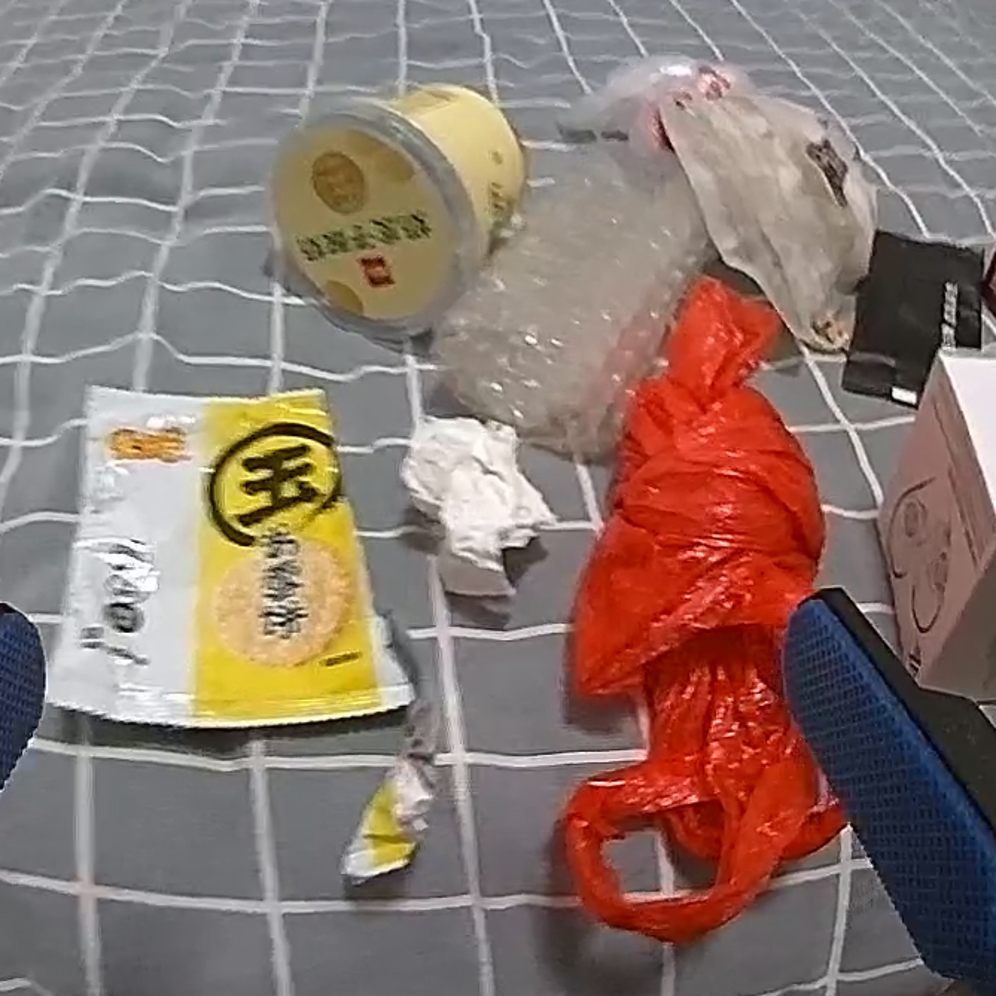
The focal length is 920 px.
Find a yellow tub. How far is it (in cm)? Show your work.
Position in the image: (398, 215)
Edge pixels: (302, 119), (485, 264)
Size in the image = √((485 - 302)² + (264 - 119)²) = 233 px
True size ≈ 8.0 cm
Distance from the camera = focal length · true size / size in the image = 920 · 8.0 / 233 = 31.6 cm
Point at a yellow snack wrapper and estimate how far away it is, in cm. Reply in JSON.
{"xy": [227, 564], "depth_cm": 24.7}
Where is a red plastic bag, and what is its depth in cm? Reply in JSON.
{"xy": [696, 609], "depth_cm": 20.0}
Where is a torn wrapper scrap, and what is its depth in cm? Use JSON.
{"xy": [398, 818], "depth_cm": 18.5}
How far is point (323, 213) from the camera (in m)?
0.322
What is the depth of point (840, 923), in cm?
18.7
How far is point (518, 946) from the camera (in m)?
0.188
